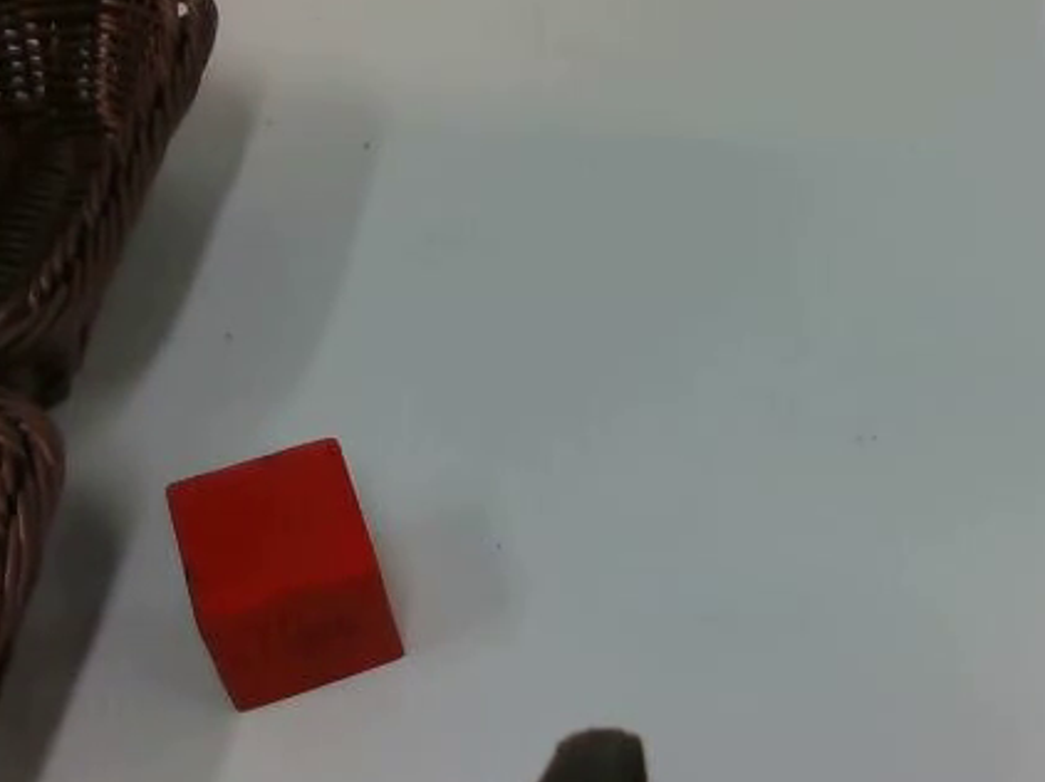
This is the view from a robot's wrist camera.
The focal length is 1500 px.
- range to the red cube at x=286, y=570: 39.8 cm
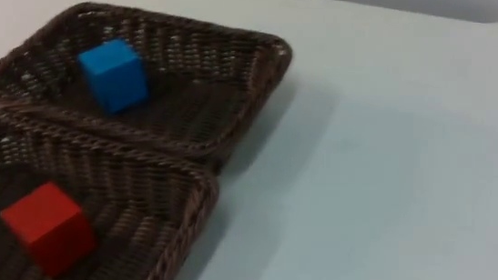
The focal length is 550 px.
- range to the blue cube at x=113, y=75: 57.3 cm
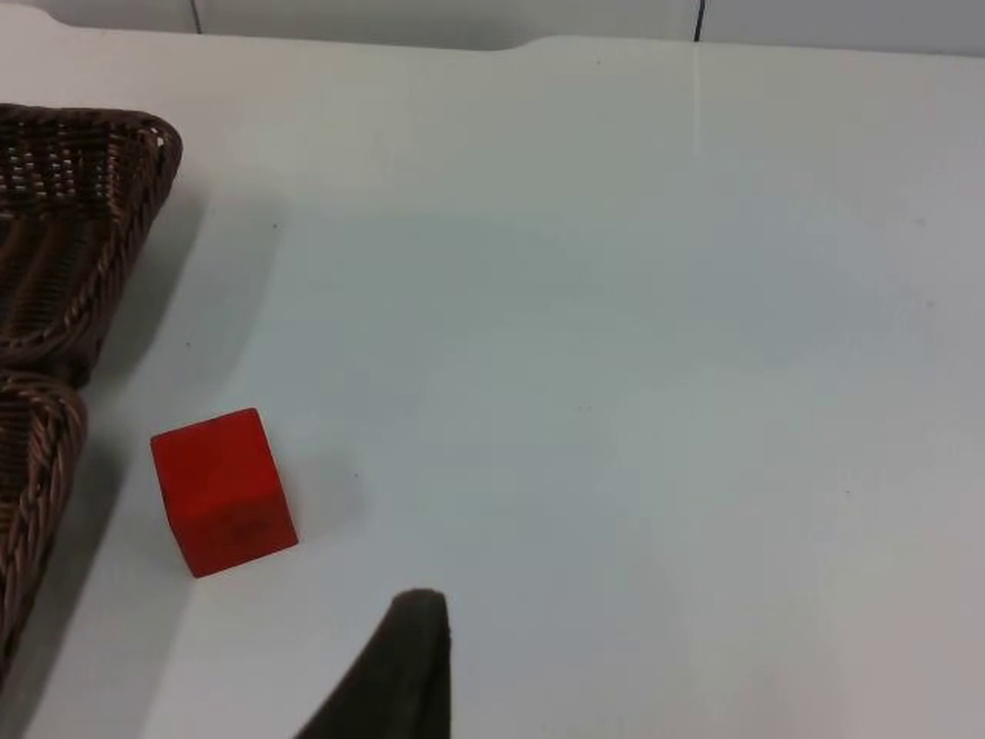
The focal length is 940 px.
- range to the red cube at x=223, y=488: 39.8 cm
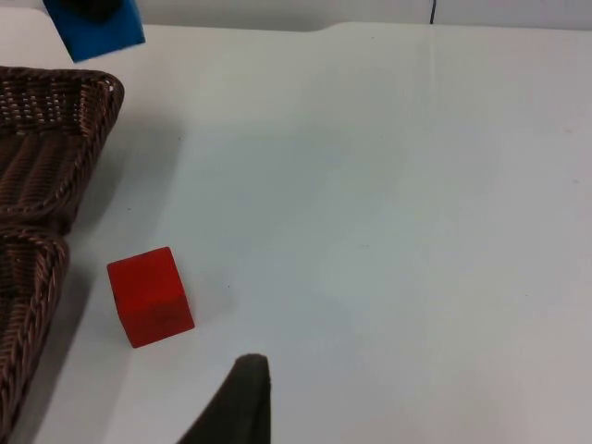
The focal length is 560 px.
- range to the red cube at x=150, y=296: 40.1 cm
